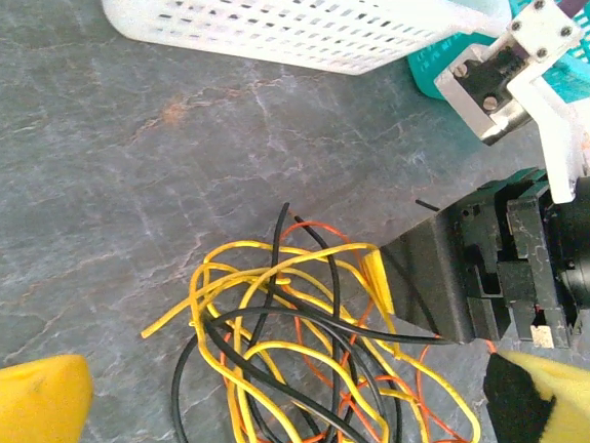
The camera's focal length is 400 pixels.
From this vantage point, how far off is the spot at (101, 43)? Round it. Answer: 21cm
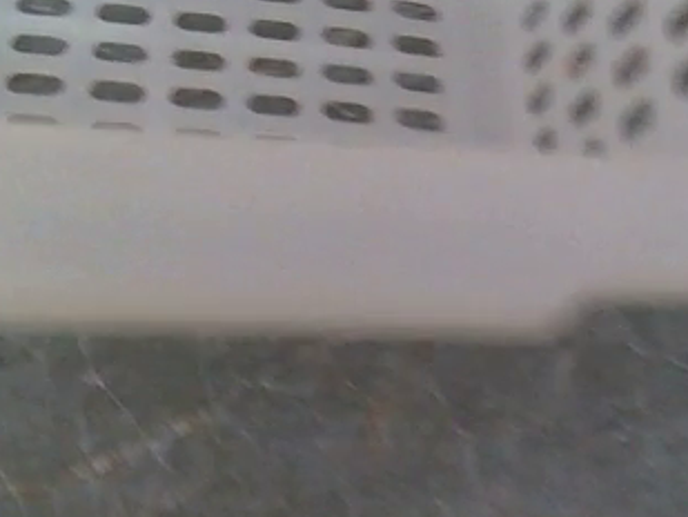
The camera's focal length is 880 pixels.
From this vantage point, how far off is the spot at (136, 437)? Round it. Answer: 17cm
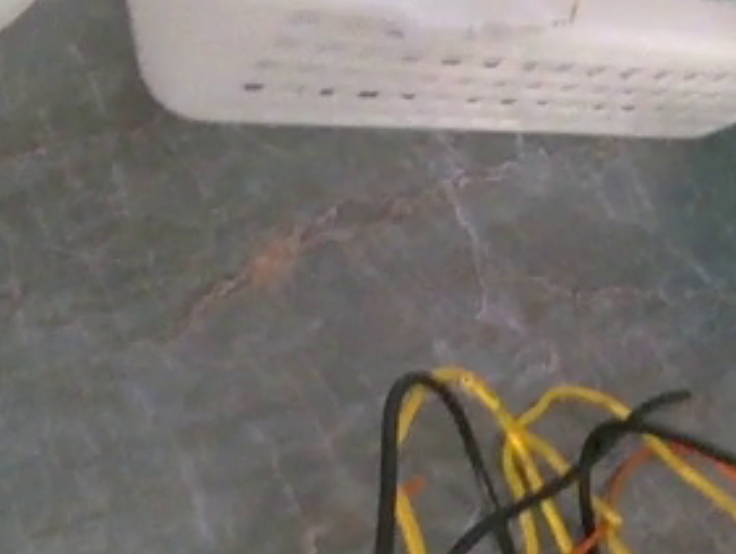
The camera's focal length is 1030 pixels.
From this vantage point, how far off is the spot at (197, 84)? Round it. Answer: 25cm
